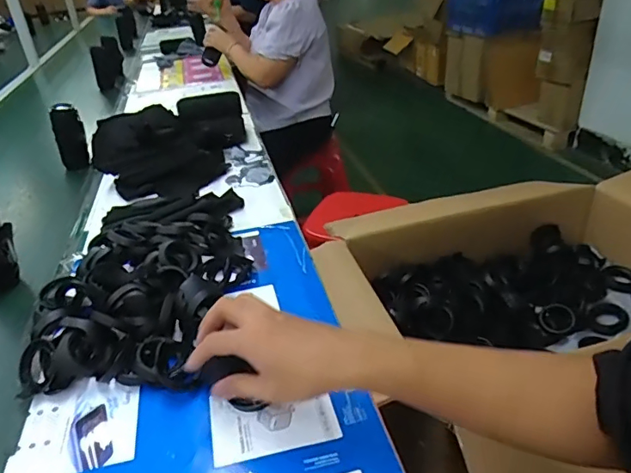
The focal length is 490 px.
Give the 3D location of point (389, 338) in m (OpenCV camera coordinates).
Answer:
(0.068, 0.094, 0.458)

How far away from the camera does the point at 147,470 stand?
0.470 meters

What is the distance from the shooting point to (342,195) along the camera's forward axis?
1.453m

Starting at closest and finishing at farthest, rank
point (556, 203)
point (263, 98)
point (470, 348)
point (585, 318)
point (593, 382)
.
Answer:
point (593, 382) → point (470, 348) → point (585, 318) → point (556, 203) → point (263, 98)

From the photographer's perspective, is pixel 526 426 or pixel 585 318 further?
pixel 585 318

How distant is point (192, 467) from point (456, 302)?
57.3cm

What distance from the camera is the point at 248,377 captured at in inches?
18.06

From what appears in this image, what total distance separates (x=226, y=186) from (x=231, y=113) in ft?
0.857

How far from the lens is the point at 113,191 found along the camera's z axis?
1.008m

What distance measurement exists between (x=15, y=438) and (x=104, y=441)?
104mm

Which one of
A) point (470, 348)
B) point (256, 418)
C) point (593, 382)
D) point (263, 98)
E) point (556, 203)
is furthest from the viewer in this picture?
point (263, 98)

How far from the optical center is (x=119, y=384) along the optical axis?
0.562m

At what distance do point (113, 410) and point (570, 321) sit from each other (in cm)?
75.4

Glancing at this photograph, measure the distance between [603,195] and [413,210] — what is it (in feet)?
1.212

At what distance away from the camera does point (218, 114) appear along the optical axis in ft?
3.916

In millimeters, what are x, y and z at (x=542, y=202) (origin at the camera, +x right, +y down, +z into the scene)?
(455, -69, 1000)

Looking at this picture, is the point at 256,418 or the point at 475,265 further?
the point at 475,265

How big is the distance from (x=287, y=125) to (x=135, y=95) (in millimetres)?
572

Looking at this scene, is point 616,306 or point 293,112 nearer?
point 616,306

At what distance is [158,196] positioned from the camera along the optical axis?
3.240 feet

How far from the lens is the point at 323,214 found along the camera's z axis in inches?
55.54

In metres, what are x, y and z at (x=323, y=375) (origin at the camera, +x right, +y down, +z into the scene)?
(0.007, 0.124, 0.438)

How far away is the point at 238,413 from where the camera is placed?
52.4 centimetres
